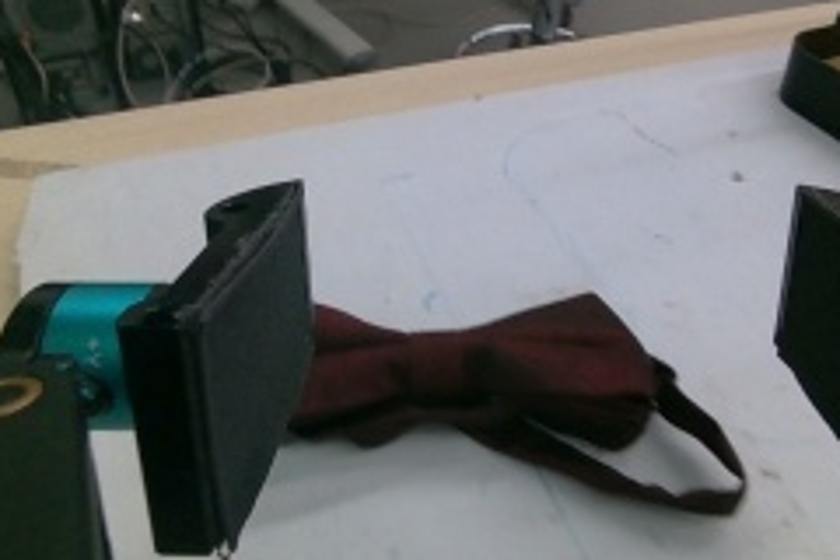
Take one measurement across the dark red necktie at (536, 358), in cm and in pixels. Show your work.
Real size ≈ 4.6 cm
Opposite edges: (517, 456), (547, 305)
Size in pixels = √((547 − 517)² + (456 − 305)²) = 154 px
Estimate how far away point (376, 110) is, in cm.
37.9
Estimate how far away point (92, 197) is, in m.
0.283
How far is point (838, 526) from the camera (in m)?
0.197
